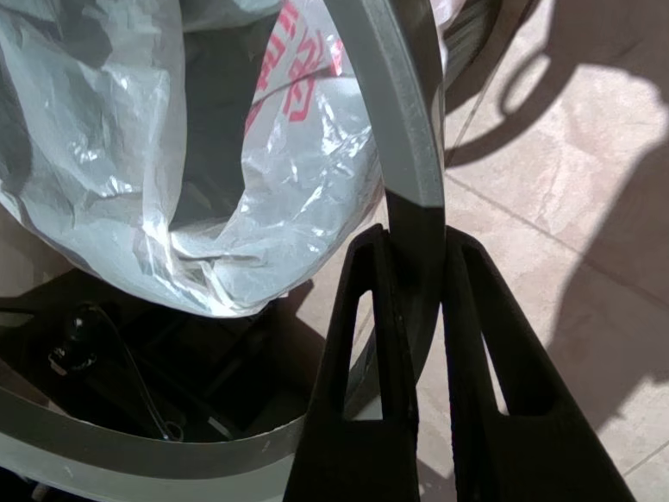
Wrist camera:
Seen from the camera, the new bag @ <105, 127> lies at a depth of 10.5 inches.
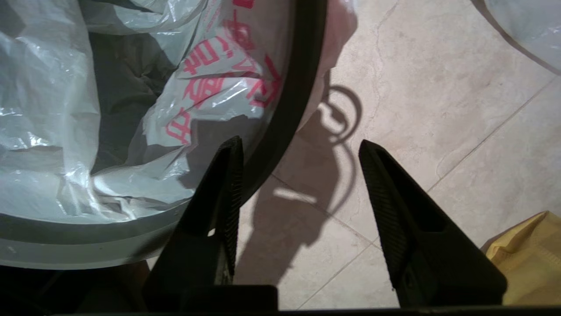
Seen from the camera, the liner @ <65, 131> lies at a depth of 5.2 inches.
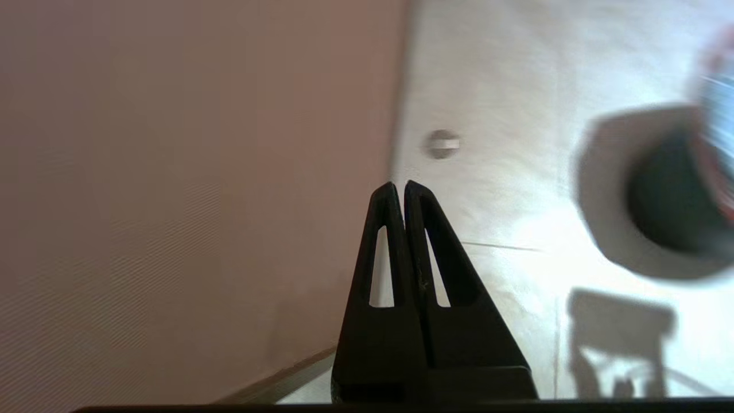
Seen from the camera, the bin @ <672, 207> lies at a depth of 19.3 inches.
